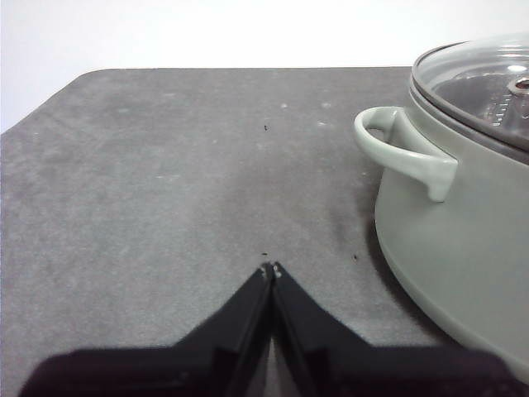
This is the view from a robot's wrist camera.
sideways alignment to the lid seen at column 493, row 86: 167 millimeters right
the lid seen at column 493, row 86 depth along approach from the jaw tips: 181 millimeters
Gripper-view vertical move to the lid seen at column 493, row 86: up
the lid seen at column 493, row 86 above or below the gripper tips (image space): above
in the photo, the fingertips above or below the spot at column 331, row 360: above
